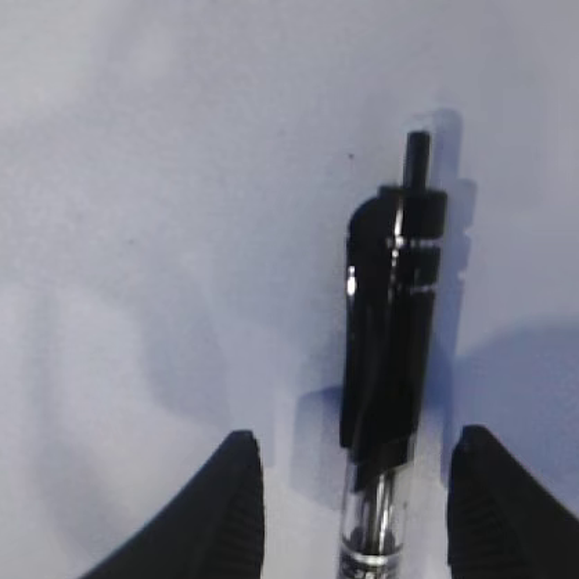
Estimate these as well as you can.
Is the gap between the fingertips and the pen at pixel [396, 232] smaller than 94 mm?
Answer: yes
